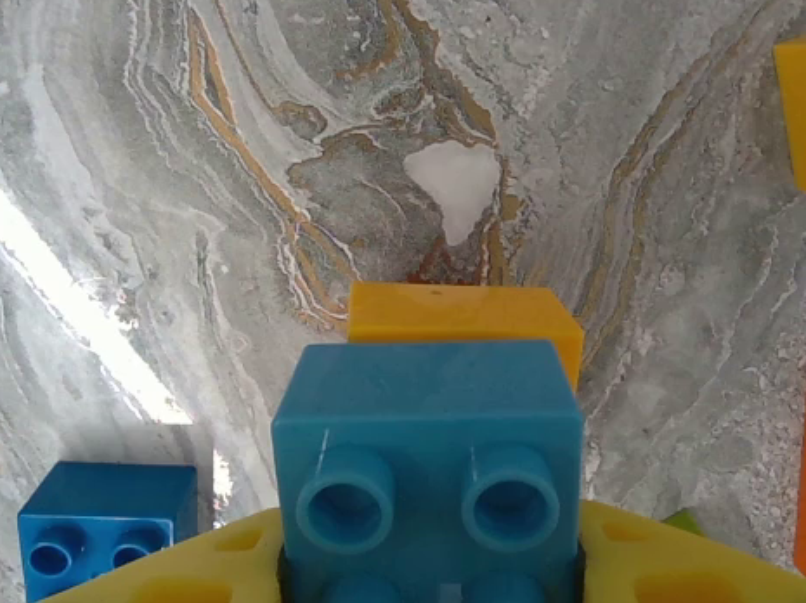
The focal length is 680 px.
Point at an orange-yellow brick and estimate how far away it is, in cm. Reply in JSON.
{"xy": [463, 312], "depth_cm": 10.2}
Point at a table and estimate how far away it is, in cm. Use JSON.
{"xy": [125, 125], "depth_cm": 13.2}
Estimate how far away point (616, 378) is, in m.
0.16
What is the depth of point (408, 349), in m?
0.09
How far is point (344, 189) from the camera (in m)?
0.14
